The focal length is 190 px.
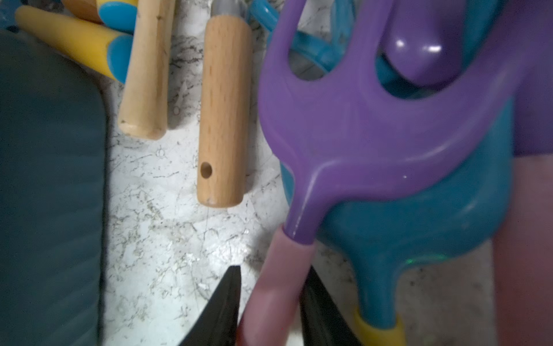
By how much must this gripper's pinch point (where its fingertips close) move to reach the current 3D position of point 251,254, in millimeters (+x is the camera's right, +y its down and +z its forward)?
(-10, -6, 12)

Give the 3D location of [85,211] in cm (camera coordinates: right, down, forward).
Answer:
(-11.3, 2.5, 11.9)

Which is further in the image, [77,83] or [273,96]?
[77,83]

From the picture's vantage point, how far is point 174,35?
0.118 m

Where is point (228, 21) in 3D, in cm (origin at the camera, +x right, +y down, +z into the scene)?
(-1.8, -6.3, 8.9)

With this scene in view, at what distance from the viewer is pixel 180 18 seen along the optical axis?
0.384 ft

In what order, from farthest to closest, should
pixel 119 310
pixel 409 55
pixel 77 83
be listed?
1. pixel 119 310
2. pixel 77 83
3. pixel 409 55

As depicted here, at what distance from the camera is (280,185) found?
0.333ft

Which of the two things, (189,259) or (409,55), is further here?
(189,259)

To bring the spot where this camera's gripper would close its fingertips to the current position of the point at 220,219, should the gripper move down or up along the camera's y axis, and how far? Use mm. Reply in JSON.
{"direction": "up", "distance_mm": 23}

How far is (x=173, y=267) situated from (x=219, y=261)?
0.113 feet

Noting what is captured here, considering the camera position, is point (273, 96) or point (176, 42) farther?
point (176, 42)

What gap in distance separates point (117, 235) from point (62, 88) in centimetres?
9.1

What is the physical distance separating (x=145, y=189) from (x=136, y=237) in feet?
0.106

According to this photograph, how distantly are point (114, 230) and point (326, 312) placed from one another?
0.489 feet

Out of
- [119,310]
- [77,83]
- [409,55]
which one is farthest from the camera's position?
[119,310]

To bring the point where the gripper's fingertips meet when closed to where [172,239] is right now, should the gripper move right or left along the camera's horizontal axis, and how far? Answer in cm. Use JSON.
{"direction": "left", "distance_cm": 6.2}

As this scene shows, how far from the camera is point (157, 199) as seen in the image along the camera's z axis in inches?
4.95

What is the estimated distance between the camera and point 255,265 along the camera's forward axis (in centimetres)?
10.6

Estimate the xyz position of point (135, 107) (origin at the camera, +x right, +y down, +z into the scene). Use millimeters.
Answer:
(-65, -27, 95)

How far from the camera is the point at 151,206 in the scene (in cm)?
12.7

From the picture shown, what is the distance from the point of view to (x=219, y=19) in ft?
0.295

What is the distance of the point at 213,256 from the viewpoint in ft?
0.375

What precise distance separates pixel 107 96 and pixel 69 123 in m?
0.038

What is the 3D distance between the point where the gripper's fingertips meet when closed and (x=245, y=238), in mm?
23

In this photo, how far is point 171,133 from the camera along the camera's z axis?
0.396ft

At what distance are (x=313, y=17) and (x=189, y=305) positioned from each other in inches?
6.55
